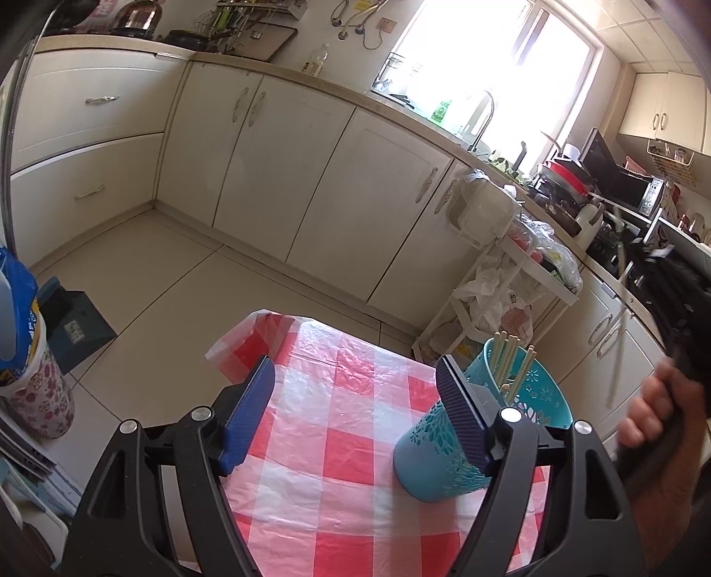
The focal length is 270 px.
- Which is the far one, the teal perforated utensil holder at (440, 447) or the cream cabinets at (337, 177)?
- The cream cabinets.
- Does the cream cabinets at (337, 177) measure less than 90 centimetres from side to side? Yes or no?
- Yes.
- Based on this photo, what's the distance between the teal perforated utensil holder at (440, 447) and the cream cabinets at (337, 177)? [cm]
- Approximately 89.1 centimetres.
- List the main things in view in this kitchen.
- Cabinets, countertop, kettle, window, faucet, rolling cart, covered table, container with sticks, waste bin, dustpan, gripper, hand
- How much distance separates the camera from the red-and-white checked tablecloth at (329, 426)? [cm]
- Approximately 25.9 centimetres.
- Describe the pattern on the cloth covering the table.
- The cloth has a checked pattern of red, pink and white squares.
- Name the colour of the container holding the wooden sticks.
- Teal blue
